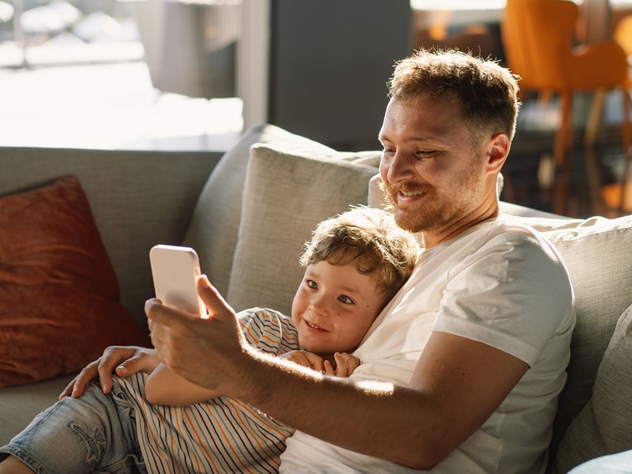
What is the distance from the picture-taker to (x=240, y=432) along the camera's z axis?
169 centimetres

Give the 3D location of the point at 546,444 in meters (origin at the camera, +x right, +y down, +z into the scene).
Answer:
(0.35, 0.31, 1.57)

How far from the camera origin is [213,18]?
18.9 ft

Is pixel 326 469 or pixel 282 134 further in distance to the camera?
pixel 282 134

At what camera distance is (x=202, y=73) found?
5768 mm

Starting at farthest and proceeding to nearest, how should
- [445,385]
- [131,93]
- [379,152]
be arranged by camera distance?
1. [131,93]
2. [379,152]
3. [445,385]

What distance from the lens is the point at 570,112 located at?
679cm

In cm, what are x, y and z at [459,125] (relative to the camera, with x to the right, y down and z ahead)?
(22, -18, 165)

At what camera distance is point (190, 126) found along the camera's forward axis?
19.0 feet

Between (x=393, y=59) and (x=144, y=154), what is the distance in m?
3.56

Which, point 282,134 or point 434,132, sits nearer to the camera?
point 434,132

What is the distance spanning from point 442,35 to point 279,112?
1714 millimetres

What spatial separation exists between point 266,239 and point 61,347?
1.75ft

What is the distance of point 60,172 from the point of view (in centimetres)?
266

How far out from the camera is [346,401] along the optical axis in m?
1.37

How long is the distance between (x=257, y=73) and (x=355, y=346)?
4160 mm

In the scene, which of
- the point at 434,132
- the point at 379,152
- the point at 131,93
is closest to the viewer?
the point at 434,132

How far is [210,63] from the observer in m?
5.78

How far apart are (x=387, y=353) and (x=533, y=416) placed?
0.79 ft

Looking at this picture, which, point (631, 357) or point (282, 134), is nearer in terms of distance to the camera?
point (631, 357)

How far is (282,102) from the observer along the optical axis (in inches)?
228

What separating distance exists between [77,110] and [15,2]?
633 millimetres

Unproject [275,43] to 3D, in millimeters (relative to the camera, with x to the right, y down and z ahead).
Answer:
(-216, -1040, 5713)
